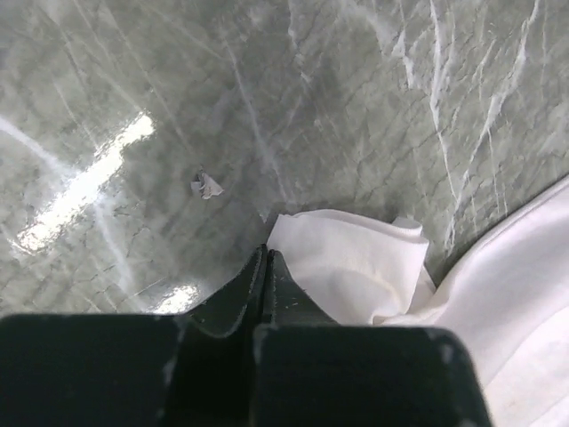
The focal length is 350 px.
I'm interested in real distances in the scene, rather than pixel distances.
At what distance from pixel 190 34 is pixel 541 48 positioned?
0.156 m

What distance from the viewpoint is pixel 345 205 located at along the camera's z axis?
15.8cm

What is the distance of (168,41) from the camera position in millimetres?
121

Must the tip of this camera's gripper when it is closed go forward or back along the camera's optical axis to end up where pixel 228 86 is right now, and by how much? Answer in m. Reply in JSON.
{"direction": "back", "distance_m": 0.019}

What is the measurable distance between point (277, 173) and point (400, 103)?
0.201 feet

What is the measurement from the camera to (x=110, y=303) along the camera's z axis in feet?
0.475

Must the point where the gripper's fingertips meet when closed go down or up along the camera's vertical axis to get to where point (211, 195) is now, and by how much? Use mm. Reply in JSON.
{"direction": "up", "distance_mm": 26}

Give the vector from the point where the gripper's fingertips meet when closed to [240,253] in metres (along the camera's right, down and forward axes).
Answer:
(-0.013, -0.001, 0.003)

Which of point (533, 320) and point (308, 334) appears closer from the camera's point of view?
point (308, 334)

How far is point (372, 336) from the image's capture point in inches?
1.28

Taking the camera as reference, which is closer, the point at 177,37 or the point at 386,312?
the point at 177,37

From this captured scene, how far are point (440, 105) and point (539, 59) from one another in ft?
0.177

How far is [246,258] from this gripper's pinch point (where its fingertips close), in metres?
0.011

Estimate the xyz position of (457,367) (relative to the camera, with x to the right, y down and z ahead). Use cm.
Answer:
(1.6, 1.4, 3.1)

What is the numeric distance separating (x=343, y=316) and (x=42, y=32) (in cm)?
15.5

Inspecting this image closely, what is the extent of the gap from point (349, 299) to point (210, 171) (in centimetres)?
8.3

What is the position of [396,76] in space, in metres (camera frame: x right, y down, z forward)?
(0.047, -0.058, 0.145)

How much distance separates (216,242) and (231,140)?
43 mm

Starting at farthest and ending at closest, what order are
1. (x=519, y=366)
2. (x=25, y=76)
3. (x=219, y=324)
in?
(x=519, y=366), (x=25, y=76), (x=219, y=324)

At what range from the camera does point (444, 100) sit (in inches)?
6.07

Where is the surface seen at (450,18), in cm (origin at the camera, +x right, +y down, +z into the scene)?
(7.0, -8.2, 14.3)

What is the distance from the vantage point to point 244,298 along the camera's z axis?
0.295 feet

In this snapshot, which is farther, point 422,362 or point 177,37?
point 177,37

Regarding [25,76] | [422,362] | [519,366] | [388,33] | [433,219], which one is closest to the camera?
[422,362]

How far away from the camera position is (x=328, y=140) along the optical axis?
0.481 feet

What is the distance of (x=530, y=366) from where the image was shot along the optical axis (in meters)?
0.215

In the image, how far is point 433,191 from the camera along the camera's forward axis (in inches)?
6.60
